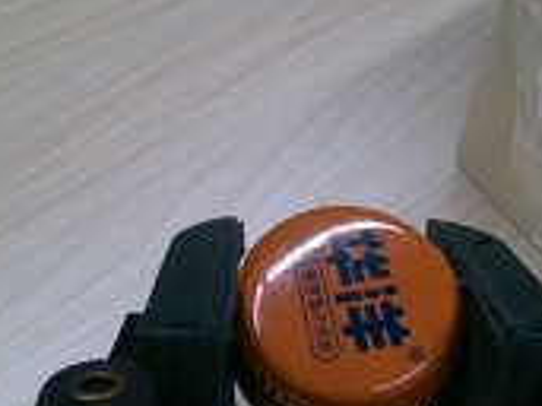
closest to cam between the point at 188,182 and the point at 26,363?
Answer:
The point at 26,363 is in front.
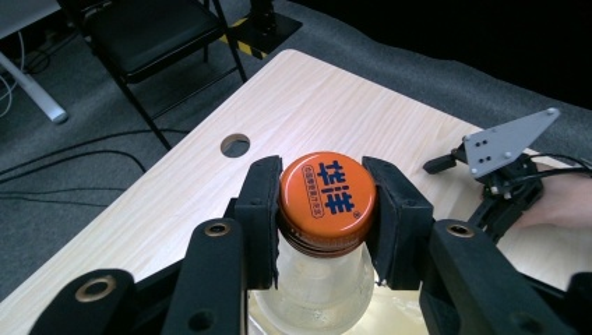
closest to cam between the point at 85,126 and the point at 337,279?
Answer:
The point at 337,279 is in front.
